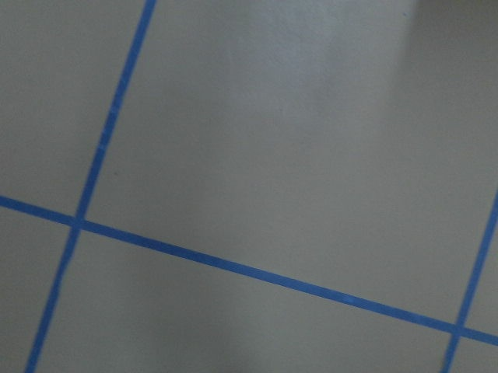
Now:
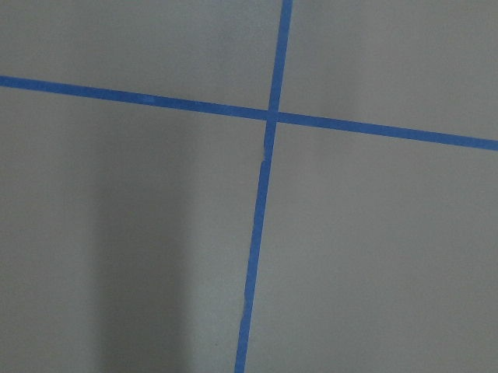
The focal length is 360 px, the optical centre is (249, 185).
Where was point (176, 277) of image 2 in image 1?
out of view
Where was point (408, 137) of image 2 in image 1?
out of view
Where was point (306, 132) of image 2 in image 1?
[485, 349]
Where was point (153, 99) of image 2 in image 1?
[352, 299]
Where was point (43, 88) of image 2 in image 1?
[252, 274]
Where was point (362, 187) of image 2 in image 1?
out of view
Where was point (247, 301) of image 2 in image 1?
out of view
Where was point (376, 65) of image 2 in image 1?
out of view
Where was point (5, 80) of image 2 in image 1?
[218, 261]
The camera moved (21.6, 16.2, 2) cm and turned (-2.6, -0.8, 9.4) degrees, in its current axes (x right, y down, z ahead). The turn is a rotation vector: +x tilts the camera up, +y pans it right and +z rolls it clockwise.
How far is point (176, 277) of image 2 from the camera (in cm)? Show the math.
In image 1: out of view, so can't triangulate
Depth ≈ 35.5 cm
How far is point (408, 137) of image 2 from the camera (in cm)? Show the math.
In image 1: out of view, so can't triangulate
Depth ≈ 35.8 cm
